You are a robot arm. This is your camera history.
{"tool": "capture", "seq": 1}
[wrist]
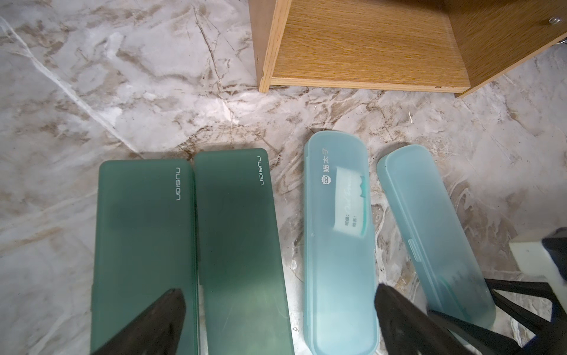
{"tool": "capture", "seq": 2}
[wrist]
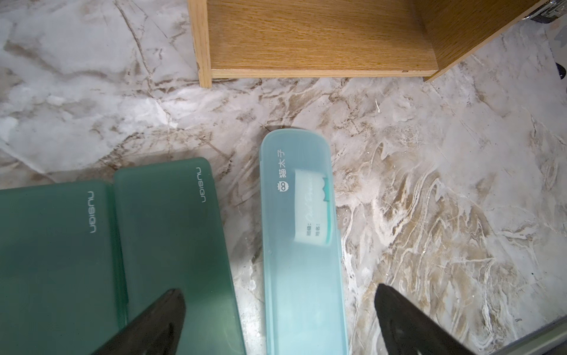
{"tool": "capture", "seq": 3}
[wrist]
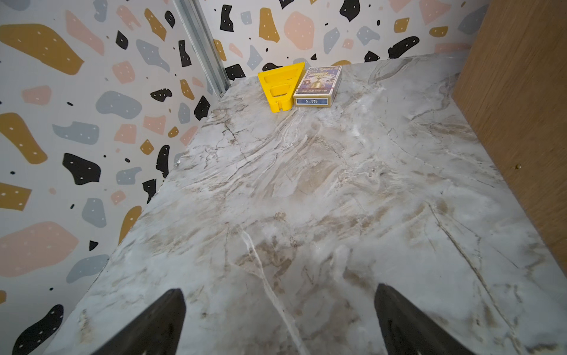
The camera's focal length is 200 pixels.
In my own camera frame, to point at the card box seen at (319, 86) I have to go up.
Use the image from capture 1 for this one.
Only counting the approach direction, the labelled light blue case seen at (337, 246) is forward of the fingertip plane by 9.0 centimeters.
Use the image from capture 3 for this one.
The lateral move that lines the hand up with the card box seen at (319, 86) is 6.2 centimeters to the right.
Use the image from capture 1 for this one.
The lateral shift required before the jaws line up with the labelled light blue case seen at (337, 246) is 5.8 centimeters to the right.
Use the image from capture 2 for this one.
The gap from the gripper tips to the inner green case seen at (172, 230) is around 9.9 centimeters.
